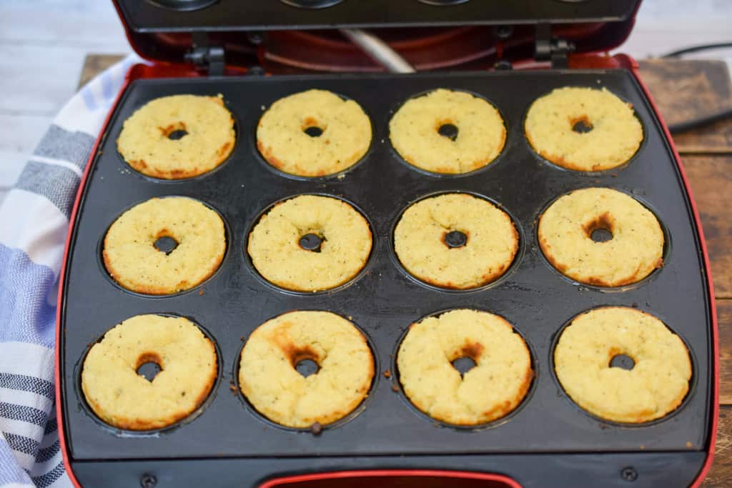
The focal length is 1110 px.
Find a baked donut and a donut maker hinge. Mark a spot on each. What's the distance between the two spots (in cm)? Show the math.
Baked donut: pixel (621, 383), depth: about 37.8 cm
Donut maker hinge: pixel (551, 47), depth: about 47.8 cm
Difference across the image: about 13.3 cm
Depth difference = 47.8 - 37.8 = 10.0 cm
Distance = sqrt(difference across the image^2 + depth difference^2) = sqrt(13.3^2 + 10.0^2) = 16.6 cm
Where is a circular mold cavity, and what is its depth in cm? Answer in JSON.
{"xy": [463, 369], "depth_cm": 39.5}
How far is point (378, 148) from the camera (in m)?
0.450
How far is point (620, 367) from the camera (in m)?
0.387
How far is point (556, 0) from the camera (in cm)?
45.8
